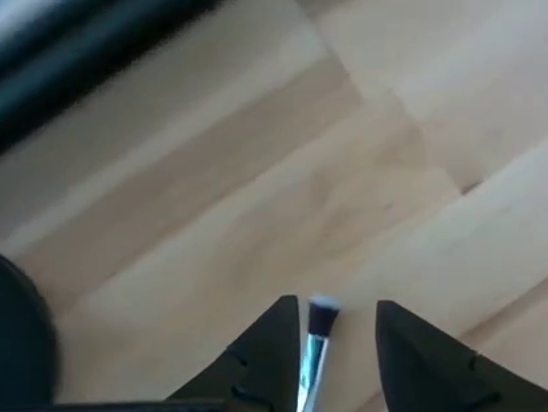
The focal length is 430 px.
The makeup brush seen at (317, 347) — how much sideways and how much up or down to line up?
0.006 meters to the left, then 0.024 meters down
